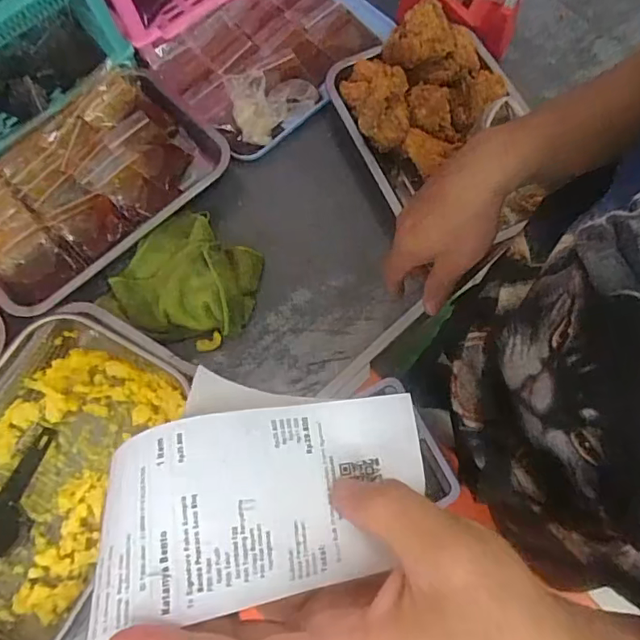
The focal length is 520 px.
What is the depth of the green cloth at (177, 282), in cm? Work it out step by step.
Edges: (138, 245), (246, 325)
Real size ≈ 15.6 cm
Size in the image = sqrt((246 - 138)^2 + (325 - 245)^2) = 134 px
Distance from the camera = focal length * real size / size in the image = 520 * 15.6 / 134 = 60.5 cm
